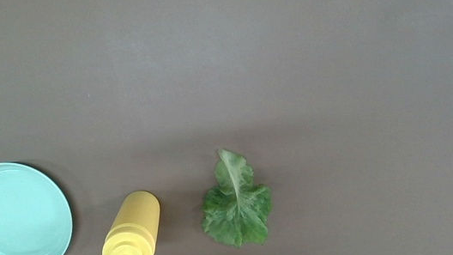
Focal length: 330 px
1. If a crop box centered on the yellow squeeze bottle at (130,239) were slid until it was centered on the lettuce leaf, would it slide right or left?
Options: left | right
right
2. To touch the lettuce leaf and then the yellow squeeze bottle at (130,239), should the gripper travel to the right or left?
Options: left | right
left
